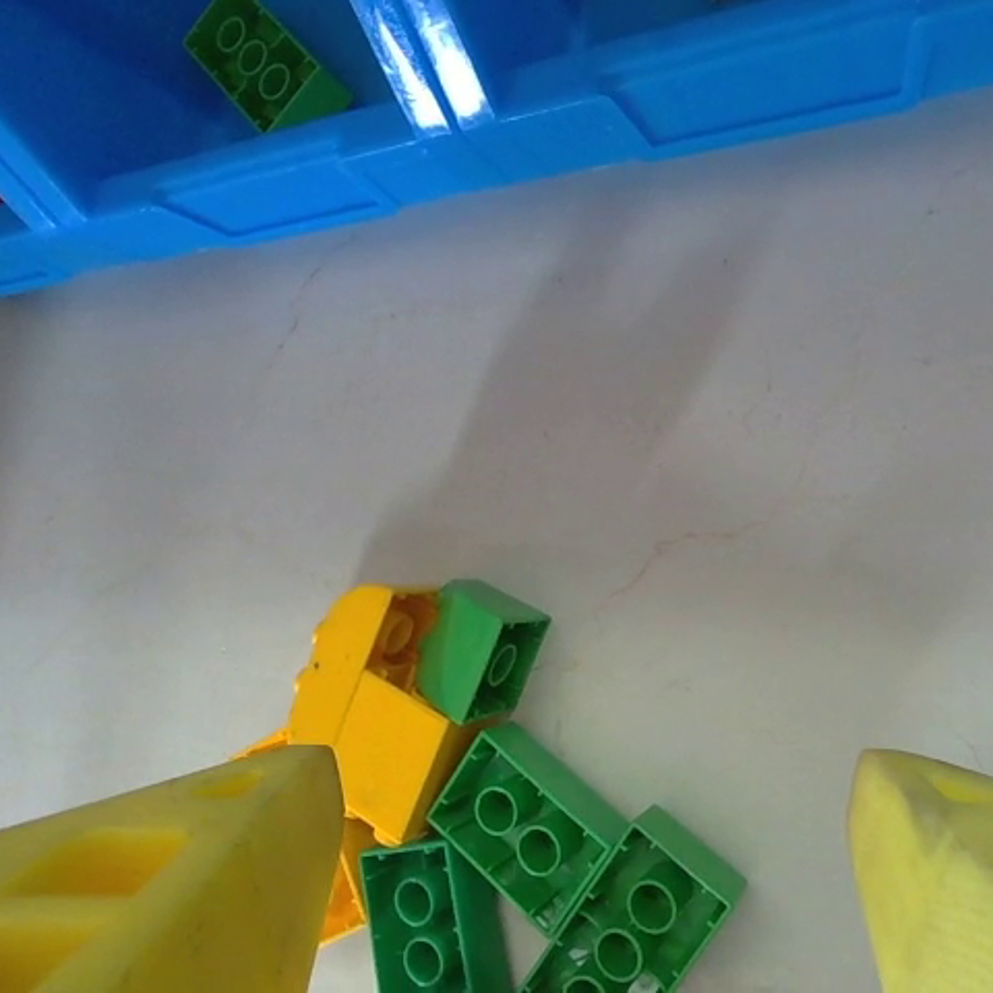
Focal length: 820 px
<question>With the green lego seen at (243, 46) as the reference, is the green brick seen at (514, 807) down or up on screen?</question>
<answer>down</answer>
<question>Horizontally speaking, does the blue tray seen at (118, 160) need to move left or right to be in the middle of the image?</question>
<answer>right</answer>
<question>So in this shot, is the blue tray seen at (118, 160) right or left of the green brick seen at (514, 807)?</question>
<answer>left</answer>
